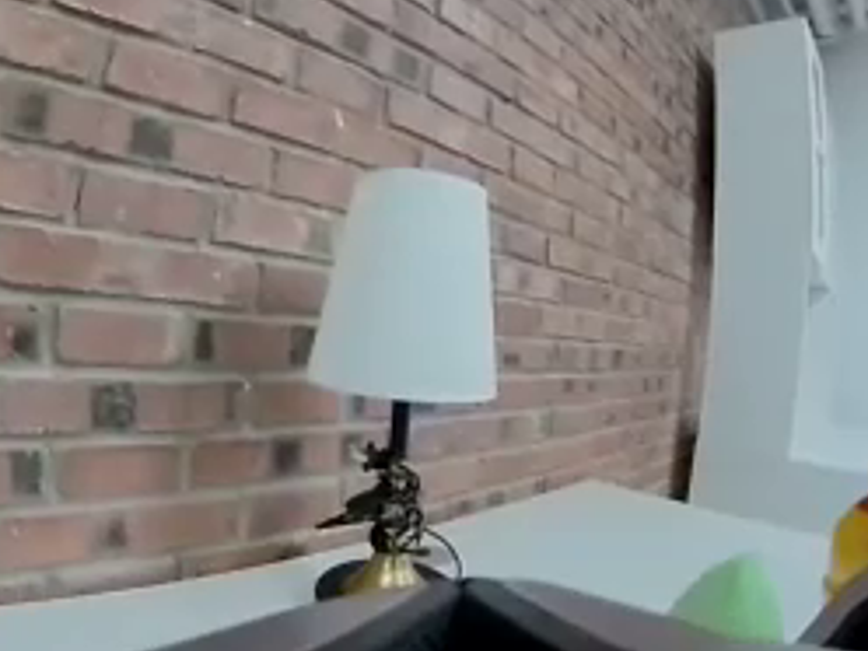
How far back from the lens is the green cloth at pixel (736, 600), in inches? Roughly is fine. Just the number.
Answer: 7
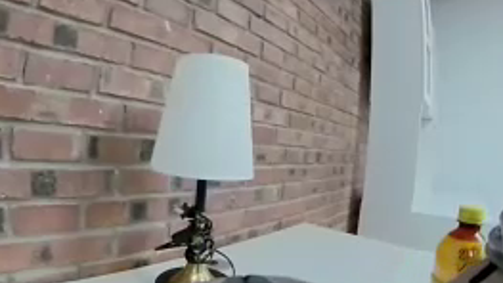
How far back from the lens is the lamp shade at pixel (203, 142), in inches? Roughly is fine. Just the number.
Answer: 15
